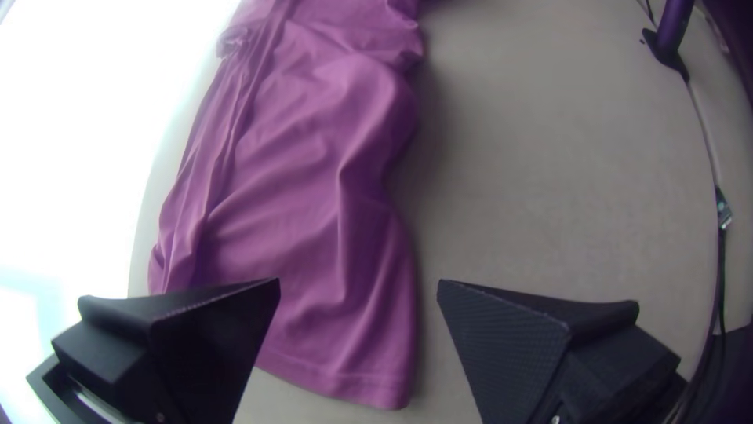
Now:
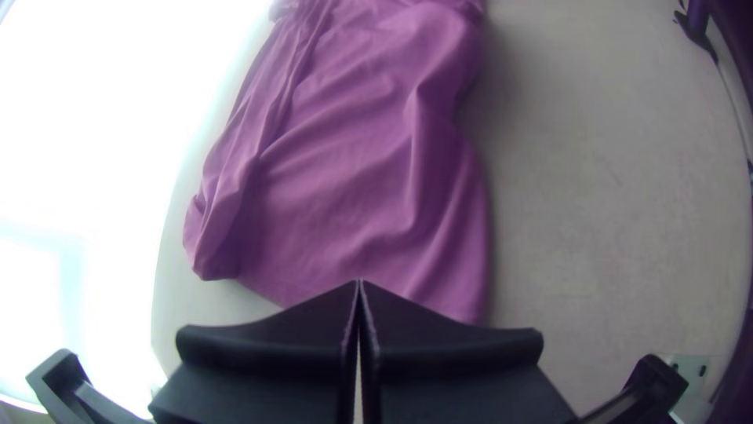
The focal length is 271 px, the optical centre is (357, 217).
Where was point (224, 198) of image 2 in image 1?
[179, 261]
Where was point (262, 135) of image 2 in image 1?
[208, 194]
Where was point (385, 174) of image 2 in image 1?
[319, 247]
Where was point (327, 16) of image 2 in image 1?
[268, 57]
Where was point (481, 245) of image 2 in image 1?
[409, 315]
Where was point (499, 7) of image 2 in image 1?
[442, 45]
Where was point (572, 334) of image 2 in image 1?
hidden
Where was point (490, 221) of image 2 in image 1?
[418, 291]
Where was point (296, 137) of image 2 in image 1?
[237, 202]
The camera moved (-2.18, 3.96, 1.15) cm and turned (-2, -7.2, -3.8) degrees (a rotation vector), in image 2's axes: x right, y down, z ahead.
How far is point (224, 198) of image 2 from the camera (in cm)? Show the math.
Same point in image 1: (179, 261)
Lens distortion: too large to triangulate
Estimated depth ≈ 22.1 cm
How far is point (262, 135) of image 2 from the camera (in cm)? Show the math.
Same point in image 1: (208, 194)
Lens distortion: too large to triangulate
Estimated depth ≈ 25.0 cm
